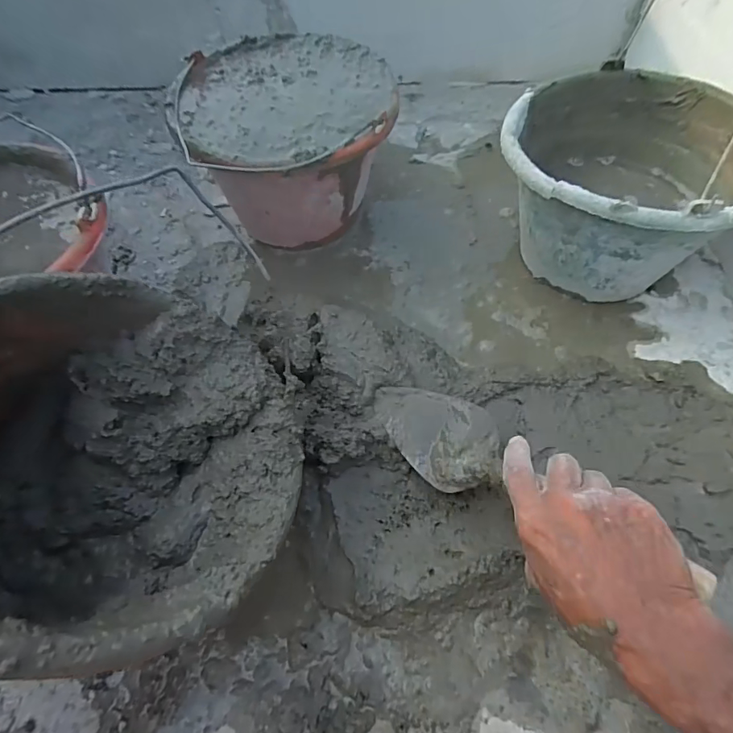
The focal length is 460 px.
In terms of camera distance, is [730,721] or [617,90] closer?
[730,721]

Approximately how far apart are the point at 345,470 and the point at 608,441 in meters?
0.249

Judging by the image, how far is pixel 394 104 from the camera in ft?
1.617

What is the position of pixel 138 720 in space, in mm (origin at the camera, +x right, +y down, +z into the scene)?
(-168, 261, 342)

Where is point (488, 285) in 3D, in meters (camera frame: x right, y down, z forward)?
(0.146, -0.097, 0.554)

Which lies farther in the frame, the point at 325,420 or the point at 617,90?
the point at 617,90

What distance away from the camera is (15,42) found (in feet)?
2.550

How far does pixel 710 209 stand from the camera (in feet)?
1.229

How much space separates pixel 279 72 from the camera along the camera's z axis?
1.756ft

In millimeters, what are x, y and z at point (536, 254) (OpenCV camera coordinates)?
(194, -128, 531)

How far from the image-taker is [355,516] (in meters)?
0.401

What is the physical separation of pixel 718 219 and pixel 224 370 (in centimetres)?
41.8

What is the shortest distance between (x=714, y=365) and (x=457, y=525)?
0.337m

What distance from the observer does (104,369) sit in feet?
1.125

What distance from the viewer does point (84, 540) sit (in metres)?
0.329

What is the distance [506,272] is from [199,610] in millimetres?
480

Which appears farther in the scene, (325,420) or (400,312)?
(400,312)

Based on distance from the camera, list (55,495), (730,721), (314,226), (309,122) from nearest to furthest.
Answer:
1. (730,721)
2. (55,495)
3. (309,122)
4. (314,226)

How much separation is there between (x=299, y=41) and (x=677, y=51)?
523 millimetres

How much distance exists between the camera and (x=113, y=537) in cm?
33.2

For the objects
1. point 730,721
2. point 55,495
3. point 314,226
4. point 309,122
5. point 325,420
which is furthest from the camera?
point 314,226

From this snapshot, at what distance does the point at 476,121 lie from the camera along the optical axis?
2.458ft

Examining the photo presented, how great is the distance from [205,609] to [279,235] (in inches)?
17.01
